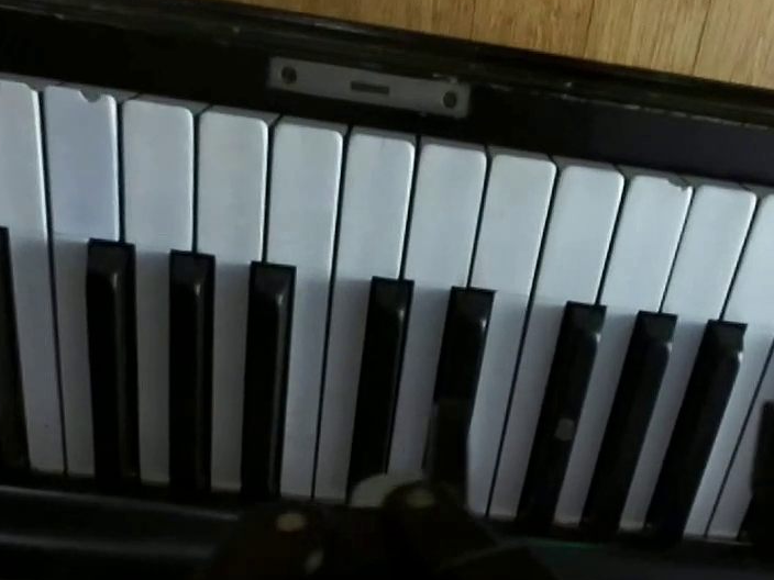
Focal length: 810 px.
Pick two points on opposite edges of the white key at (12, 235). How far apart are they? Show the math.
Physical size ≈ 14.0 cm
Opposite edges: (0, 79), (30, 462)
Size in the image = √((30 - 0)² + (462 - 79)²) = 384 px
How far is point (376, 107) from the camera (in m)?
0.278
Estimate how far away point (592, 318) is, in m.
0.289
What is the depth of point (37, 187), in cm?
26.4
